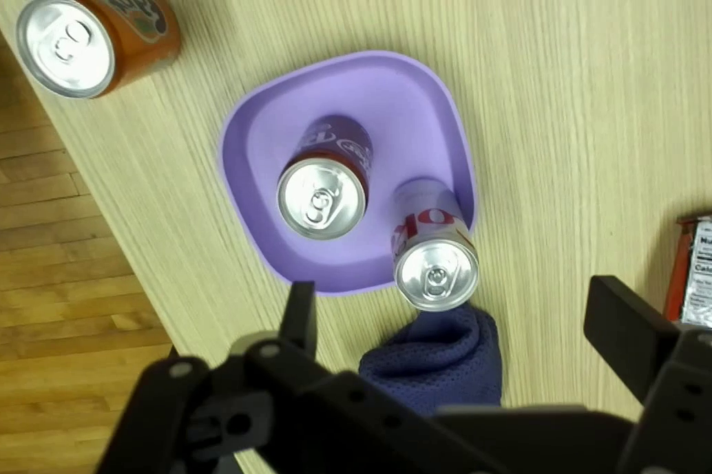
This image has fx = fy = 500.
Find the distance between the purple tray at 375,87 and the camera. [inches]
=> about 14.7 inches
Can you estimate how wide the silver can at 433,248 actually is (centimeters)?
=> about 5.1 centimeters
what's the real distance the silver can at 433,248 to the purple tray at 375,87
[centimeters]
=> about 13.6 centimeters
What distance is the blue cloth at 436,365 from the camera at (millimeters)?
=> about 440 millimeters
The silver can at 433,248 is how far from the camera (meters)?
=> about 0.316 meters
